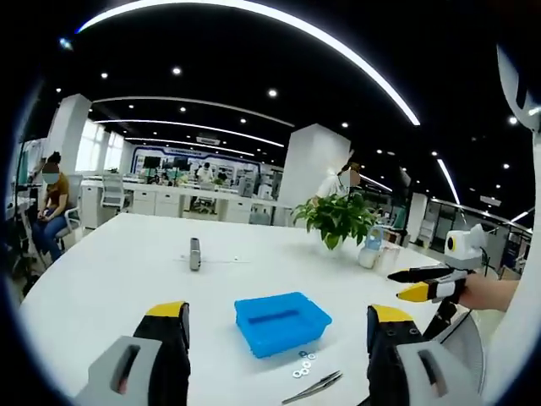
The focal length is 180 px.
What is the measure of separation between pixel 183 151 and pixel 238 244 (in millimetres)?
5902

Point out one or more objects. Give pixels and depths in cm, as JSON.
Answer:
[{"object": "washers", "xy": [306, 364], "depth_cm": 23.5}]

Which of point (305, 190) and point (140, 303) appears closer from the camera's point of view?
point (140, 303)

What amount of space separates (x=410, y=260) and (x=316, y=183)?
2.341 meters

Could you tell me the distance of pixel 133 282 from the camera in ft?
1.034

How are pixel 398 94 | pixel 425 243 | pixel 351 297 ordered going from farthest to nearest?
pixel 425 243 → pixel 398 94 → pixel 351 297

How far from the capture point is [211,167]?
534.5 cm

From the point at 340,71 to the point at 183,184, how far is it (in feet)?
16.267

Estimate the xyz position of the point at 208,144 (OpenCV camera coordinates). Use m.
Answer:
(-2.419, -2.490, 5.226)

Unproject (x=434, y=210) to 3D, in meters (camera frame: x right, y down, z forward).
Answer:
(4.695, -0.267, 3.973)

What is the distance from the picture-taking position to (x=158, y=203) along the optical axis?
2146 mm

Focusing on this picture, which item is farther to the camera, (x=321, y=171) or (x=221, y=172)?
(x=221, y=172)

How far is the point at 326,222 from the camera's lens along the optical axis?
0.779 metres

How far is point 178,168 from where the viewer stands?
4.650 meters

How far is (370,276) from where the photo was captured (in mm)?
680

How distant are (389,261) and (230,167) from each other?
5658mm

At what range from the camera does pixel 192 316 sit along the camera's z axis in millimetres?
295

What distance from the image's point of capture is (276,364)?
9.03 inches
